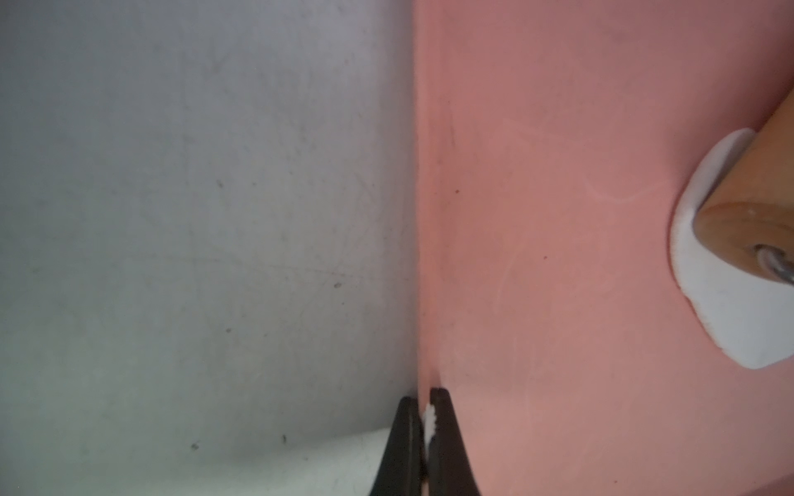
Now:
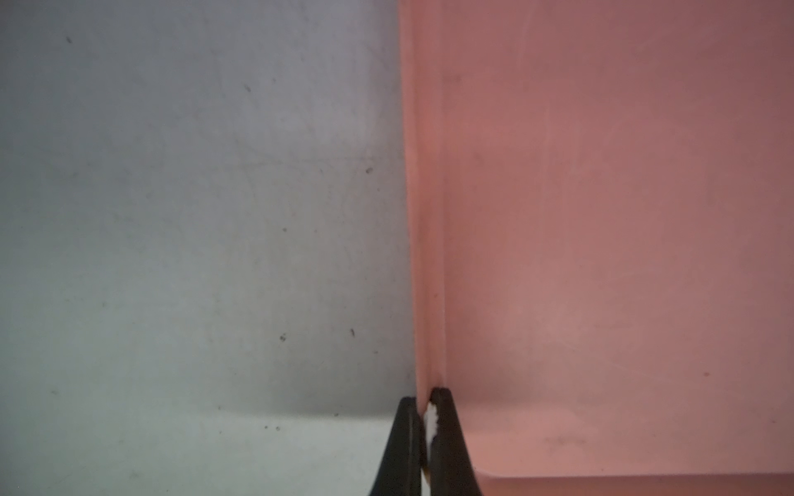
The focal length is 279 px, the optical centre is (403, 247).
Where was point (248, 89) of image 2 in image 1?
[221, 185]
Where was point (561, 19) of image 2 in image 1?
[513, 204]
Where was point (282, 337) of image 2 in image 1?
[195, 446]
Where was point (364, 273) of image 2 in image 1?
[310, 379]
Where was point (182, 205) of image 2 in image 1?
[90, 289]
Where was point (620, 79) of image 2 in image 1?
[544, 253]
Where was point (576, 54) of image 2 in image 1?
[519, 230]
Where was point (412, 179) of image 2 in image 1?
[377, 300]
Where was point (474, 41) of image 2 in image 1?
[450, 202]
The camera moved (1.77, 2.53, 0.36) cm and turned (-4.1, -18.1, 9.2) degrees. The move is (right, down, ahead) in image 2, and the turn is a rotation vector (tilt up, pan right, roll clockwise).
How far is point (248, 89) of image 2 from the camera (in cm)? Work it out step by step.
Same point in image 1: (221, 185)
Lens distortion: small, but non-square pixels can throw off triangulation
Depth ≈ 7.4 cm
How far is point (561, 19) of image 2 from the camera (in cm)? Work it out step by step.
Same point in image 1: (513, 204)
Lens distortion: small, but non-square pixels can throw off triangulation
Depth ≈ 6.5 cm
